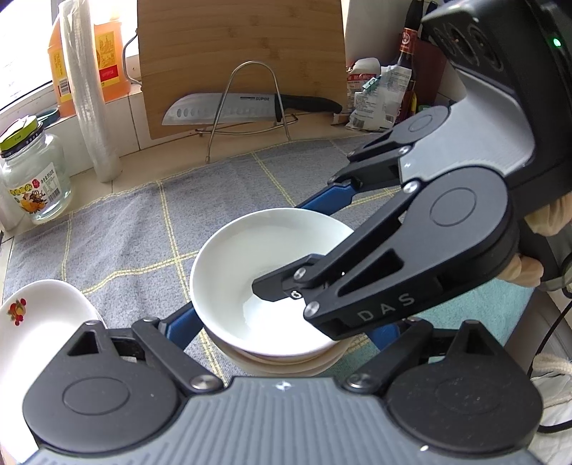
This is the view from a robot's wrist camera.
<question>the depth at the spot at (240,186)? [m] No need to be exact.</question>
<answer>0.35</answer>
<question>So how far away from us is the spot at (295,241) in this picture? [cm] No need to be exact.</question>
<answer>19</answer>
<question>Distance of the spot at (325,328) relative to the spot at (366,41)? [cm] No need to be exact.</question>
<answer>63</answer>
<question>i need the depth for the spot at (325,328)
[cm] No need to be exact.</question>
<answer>10</answer>
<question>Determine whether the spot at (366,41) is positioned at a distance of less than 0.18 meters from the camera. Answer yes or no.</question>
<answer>No.</answer>
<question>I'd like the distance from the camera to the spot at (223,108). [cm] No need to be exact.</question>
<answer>36</answer>
